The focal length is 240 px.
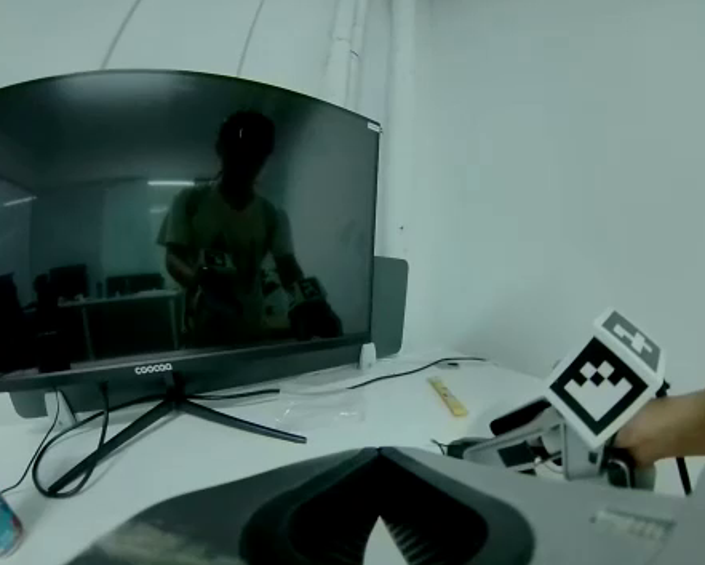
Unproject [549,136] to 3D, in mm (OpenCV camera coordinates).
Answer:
(498, -405, 485)

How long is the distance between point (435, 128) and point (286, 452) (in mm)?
983

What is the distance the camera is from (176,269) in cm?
24.0

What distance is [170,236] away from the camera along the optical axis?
9.26 inches

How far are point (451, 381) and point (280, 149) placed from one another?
0.51m

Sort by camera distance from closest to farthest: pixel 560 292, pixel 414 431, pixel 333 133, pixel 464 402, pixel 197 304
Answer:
pixel 197 304
pixel 414 431
pixel 333 133
pixel 464 402
pixel 560 292

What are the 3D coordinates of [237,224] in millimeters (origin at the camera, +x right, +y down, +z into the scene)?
(-135, -70, 274)

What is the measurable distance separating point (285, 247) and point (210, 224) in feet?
0.30

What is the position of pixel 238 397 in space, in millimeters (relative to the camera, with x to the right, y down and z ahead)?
(-195, 188, 357)

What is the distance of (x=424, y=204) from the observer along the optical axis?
2.442 ft

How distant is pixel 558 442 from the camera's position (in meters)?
0.12

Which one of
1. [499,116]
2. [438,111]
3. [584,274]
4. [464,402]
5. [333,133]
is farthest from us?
[438,111]

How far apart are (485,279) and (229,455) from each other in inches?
27.76

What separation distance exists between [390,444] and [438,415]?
11.0 centimetres

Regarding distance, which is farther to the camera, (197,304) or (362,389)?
(362,389)

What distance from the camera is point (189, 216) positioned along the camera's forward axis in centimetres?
24.5

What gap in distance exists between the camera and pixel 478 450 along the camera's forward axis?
172 mm

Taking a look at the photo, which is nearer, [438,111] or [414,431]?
[414,431]

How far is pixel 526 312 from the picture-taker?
1.747 ft

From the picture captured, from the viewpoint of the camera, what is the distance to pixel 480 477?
56 mm

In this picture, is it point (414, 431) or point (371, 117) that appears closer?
point (414, 431)

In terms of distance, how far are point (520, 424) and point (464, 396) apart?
18.7 centimetres

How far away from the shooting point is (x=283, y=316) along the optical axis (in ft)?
1.01
